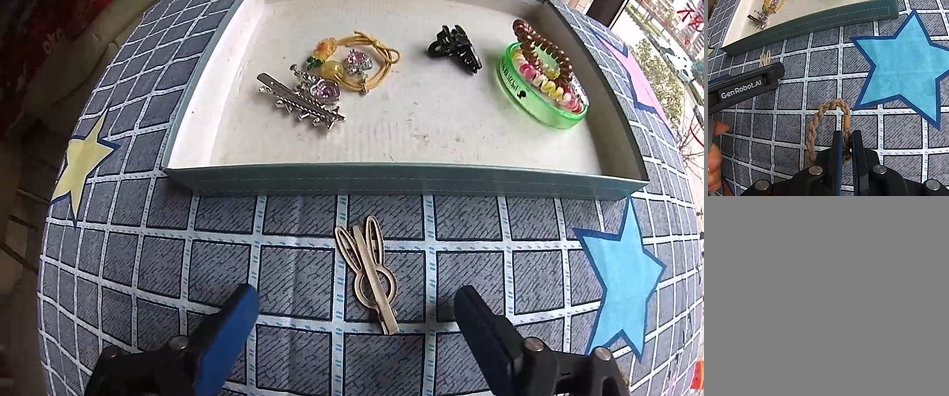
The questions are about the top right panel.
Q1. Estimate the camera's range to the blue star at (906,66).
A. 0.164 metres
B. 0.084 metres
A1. A

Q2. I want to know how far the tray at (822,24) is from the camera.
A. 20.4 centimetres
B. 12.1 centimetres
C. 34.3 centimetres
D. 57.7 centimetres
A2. A

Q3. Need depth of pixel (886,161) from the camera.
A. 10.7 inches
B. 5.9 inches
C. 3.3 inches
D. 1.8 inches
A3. B

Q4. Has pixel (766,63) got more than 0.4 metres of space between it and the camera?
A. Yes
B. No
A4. B

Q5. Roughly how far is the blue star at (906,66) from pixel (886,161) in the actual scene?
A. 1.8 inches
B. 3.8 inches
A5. B

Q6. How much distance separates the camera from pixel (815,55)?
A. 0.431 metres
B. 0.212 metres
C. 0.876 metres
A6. B

